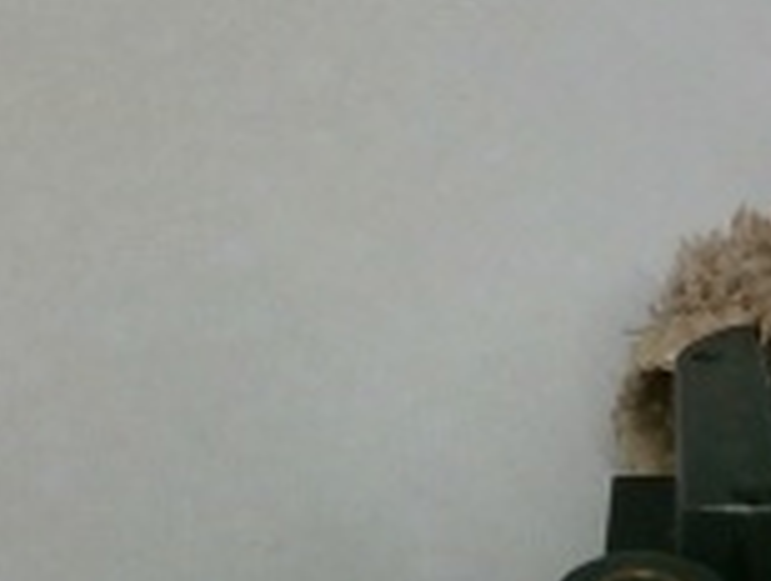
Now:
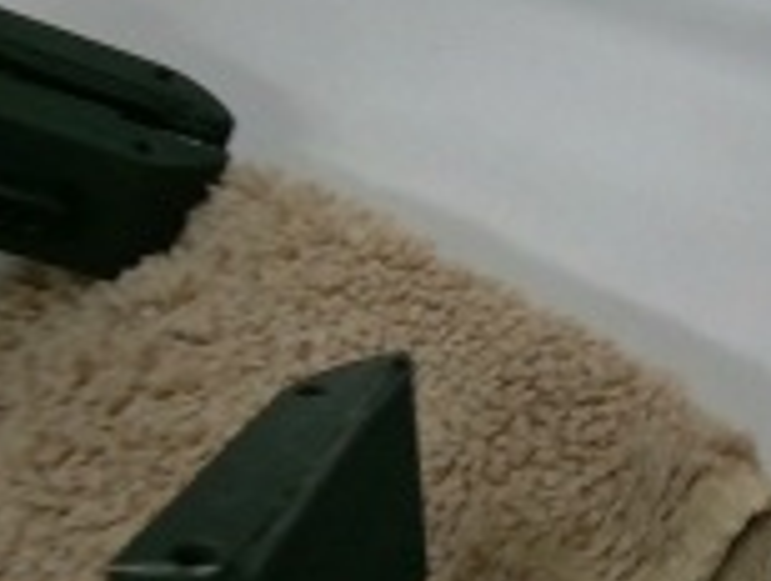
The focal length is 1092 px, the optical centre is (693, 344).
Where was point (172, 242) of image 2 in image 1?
moved
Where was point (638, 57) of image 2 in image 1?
out of view
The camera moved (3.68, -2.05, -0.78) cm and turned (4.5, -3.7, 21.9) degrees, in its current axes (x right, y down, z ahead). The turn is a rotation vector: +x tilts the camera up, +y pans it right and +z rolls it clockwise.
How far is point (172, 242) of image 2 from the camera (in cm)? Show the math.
Match in image 1: it moved, so can't triangulate
Estimated depth ~ 15.4 cm
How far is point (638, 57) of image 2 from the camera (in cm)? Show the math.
Match in image 1: out of view, so can't triangulate
Estimated depth ~ 17.3 cm
